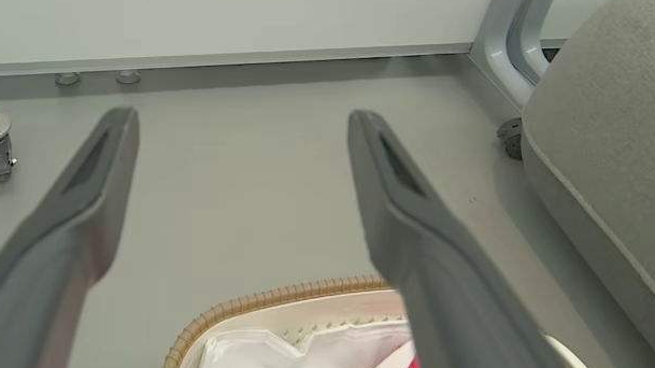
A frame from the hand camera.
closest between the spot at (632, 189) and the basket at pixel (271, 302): The basket at pixel (271, 302).
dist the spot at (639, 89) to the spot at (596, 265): 21.0 centimetres.
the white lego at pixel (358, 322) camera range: Can't see any white lego.
